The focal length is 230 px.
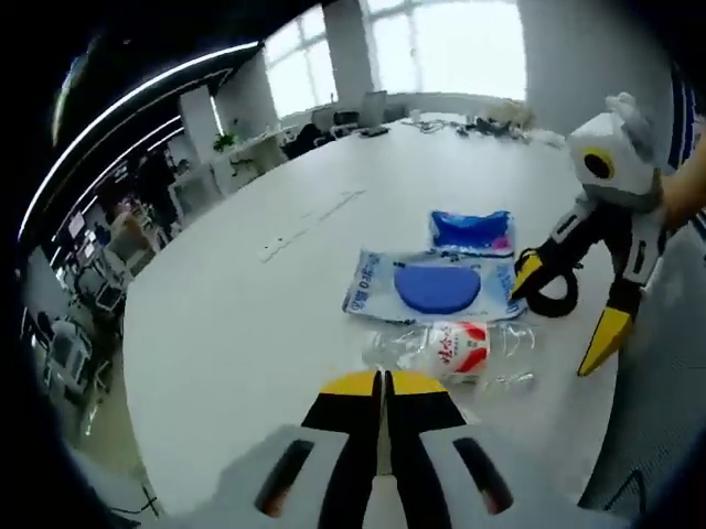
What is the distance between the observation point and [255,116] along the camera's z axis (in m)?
3.663

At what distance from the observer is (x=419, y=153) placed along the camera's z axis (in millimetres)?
708

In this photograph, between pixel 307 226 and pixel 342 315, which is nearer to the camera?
pixel 342 315

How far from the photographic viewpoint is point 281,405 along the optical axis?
0.213 metres

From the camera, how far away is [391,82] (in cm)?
202.7

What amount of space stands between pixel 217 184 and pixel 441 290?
1939 millimetres

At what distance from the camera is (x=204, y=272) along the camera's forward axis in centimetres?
42.2

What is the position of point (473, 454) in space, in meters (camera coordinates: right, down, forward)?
(0.027, 0.051, 0.046)

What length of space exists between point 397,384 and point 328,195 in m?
0.540

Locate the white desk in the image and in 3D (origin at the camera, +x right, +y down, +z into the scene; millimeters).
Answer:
[255, 320], at (-178, 71, 306)

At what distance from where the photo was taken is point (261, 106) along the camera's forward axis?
338.7 centimetres

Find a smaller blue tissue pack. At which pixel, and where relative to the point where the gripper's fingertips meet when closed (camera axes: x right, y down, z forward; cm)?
[473, 231], offset (15.5, -11.3, 21.7)

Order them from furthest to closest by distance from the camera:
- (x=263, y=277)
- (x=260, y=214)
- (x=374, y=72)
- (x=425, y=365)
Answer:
1. (x=374, y=72)
2. (x=260, y=214)
3. (x=263, y=277)
4. (x=425, y=365)

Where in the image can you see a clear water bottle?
(452, 351)

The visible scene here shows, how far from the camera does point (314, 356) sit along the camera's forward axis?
25.4 cm

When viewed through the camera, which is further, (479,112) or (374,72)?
(374,72)

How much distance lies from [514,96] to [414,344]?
242.2cm

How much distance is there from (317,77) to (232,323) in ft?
12.159

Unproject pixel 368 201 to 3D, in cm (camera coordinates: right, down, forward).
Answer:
(-1.6, -15.5, 49.9)

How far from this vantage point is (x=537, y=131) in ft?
3.034
